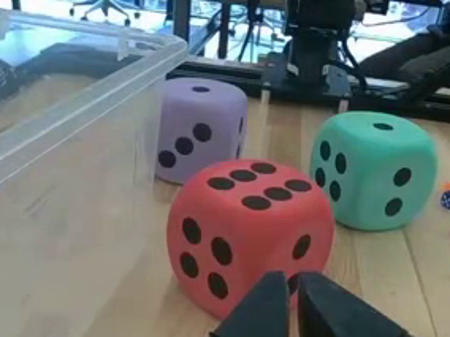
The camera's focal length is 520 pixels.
Q: How much is the width of the cyan die near <371, 154>? A rough figure will do.
A: 11 cm
Q: Say which is more distant from the camera: the cyan die near <371, 154> or the red die near <252, 222>.
A: the cyan die
